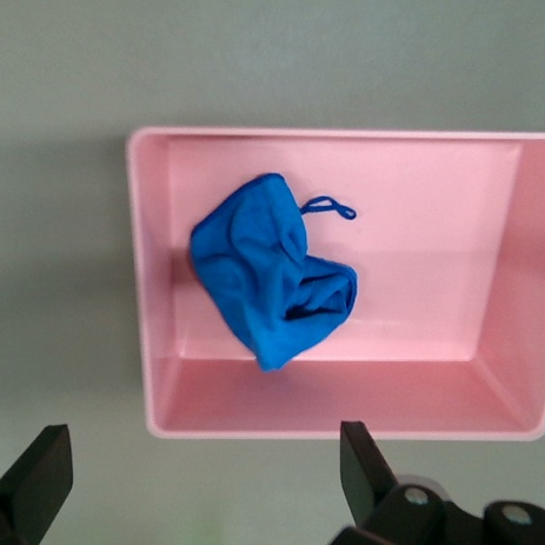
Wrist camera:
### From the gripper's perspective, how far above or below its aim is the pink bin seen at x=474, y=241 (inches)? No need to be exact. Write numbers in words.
up: two inches

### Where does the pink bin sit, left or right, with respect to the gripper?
right

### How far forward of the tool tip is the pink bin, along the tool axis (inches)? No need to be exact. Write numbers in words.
ten inches

